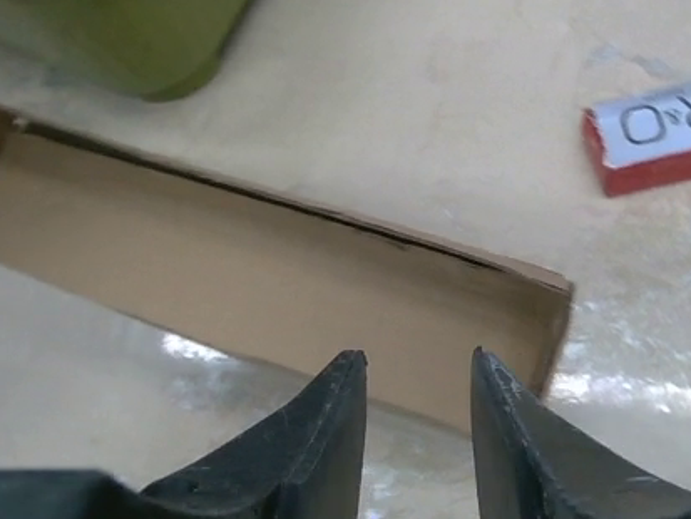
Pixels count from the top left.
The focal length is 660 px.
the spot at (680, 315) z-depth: 0.386 m
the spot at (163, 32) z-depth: 0.455 m
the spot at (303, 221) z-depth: 0.264 m
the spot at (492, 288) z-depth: 0.238 m
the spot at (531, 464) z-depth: 0.080 m
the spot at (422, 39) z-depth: 0.495 m
